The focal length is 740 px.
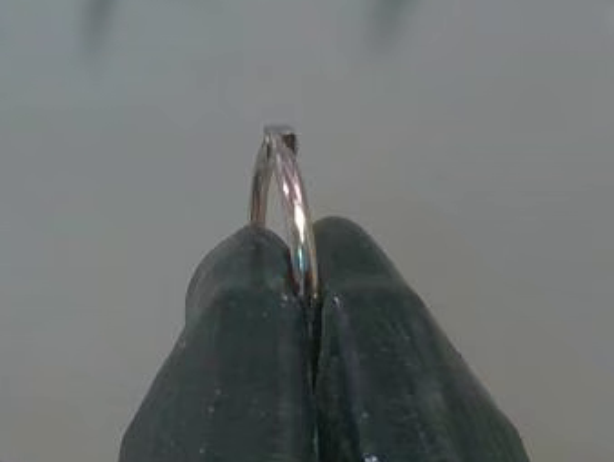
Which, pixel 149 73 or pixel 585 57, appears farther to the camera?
pixel 149 73

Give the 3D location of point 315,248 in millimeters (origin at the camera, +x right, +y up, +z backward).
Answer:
(1, -2, -86)

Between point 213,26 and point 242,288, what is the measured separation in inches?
2.46

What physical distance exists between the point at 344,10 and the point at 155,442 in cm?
7.4

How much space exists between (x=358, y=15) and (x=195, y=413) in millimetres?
71

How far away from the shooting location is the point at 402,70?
109 mm

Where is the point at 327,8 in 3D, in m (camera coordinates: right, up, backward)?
(0.003, 0.034, -0.113)

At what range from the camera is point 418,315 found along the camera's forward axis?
0.239 ft

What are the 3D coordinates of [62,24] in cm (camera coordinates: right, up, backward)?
(-4.8, 4.0, -14.0)

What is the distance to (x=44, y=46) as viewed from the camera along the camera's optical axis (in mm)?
143

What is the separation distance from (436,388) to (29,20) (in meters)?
0.12

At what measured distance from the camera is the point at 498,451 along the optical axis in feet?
0.21

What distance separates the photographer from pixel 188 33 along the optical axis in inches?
4.95

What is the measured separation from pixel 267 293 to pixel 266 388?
1.3cm

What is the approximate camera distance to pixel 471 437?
64 millimetres

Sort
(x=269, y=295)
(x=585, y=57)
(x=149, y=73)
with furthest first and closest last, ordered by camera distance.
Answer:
1. (x=149, y=73)
2. (x=585, y=57)
3. (x=269, y=295)

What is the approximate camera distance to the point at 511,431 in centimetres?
6.9

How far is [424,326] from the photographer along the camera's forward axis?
0.07 meters

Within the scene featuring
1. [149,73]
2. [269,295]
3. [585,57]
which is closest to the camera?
[269,295]

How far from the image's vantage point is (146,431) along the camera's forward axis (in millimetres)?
64
